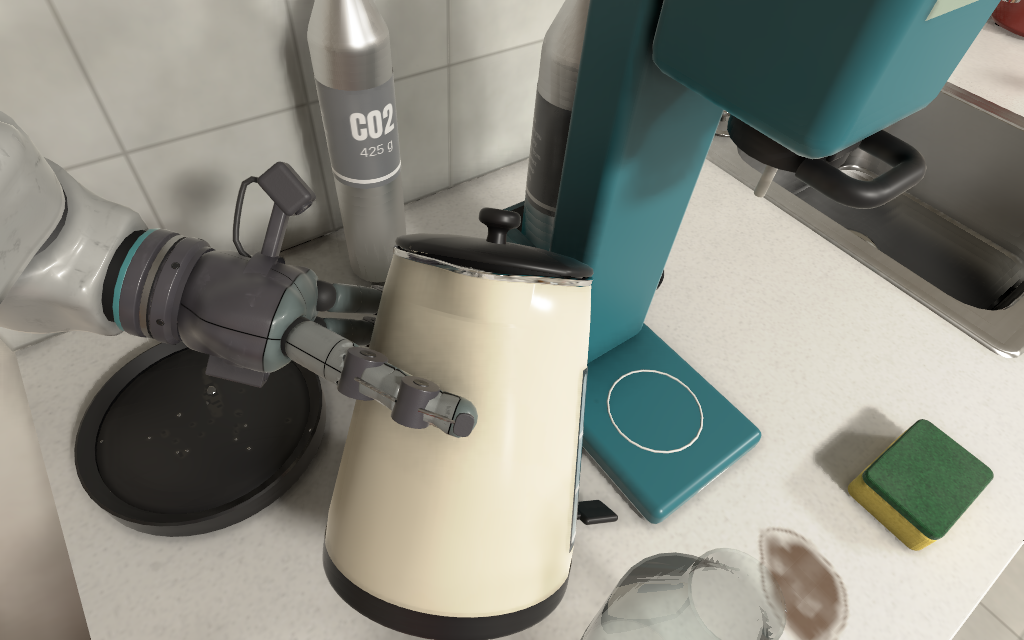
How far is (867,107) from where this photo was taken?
0.747ft

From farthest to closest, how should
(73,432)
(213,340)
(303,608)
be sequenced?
(73,432) > (303,608) > (213,340)

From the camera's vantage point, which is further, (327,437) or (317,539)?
(327,437)

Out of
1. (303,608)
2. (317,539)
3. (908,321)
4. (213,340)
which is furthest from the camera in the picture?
(908,321)

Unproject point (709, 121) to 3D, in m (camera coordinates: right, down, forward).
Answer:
(0.125, -0.125, 0.370)

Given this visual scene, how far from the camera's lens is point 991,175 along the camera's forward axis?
0.955 metres

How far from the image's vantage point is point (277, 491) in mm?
441

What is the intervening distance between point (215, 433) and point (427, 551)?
0.252 meters

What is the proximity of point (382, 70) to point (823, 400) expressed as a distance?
479 mm

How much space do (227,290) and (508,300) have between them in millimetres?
140

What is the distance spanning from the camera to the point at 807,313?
61.7 centimetres

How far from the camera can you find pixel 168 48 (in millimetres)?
432

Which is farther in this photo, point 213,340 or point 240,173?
point 240,173

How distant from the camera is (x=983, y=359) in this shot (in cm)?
59.3

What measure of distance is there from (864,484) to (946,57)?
34.3 centimetres

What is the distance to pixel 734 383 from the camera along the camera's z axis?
551 millimetres

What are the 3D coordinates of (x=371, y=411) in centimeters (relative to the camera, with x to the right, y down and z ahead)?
(-7.6, 5.0, 31.9)

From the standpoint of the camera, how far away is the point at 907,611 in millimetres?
428

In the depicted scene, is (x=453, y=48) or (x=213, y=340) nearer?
(x=213, y=340)

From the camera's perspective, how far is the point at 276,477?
438 mm

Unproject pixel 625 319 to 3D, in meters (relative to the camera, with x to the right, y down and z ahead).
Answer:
(0.097, 0.000, 0.501)

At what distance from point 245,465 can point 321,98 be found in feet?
0.947

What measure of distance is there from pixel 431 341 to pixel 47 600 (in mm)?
806
